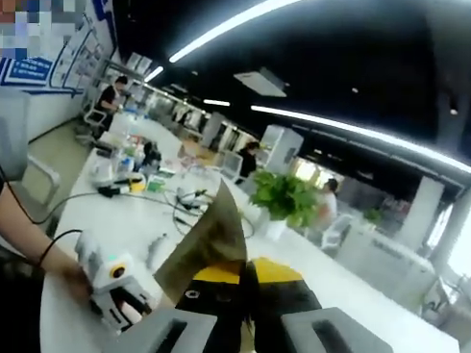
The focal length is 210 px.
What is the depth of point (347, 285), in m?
0.717
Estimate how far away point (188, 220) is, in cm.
73.5
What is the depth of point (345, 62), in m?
2.358
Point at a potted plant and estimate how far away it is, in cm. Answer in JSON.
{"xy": [287, 197], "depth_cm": 87.0}
